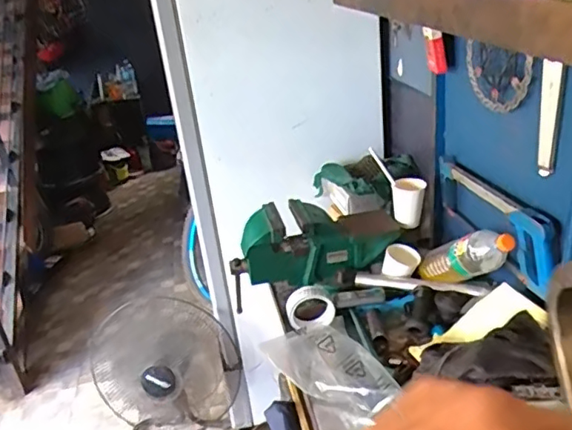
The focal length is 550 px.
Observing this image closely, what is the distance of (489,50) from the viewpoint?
94.1 cm

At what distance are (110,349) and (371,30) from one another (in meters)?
1.881

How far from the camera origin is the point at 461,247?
40.08 inches

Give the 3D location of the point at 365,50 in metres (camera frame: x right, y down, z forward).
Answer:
(0.229, -0.472, 1.594)

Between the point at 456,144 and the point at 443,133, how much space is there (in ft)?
0.141

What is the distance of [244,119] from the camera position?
159.6 centimetres

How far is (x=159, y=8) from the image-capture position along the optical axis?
1514mm

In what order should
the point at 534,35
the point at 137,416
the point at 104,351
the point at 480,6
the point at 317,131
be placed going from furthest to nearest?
the point at 104,351 → the point at 137,416 → the point at 317,131 → the point at 480,6 → the point at 534,35

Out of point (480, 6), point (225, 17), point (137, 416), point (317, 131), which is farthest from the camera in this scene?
point (137, 416)

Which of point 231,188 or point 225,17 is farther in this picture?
point 231,188

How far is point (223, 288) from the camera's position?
186.5 cm

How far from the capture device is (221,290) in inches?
74.28

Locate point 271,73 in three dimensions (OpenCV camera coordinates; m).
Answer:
(-0.040, -0.395, 1.553)

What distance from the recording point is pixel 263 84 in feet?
5.122

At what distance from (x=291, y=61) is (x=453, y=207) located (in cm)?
63.9

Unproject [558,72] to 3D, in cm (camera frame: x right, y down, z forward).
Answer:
(38.7, -20.3, 78.7)

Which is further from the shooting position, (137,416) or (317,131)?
(137,416)

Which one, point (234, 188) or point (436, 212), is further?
point (234, 188)

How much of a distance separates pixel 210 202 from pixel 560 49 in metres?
1.411

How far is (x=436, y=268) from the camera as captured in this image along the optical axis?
1130 millimetres

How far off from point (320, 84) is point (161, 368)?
1.054 meters

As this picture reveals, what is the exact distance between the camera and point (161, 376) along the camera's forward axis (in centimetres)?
183.7

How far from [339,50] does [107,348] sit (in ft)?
5.912
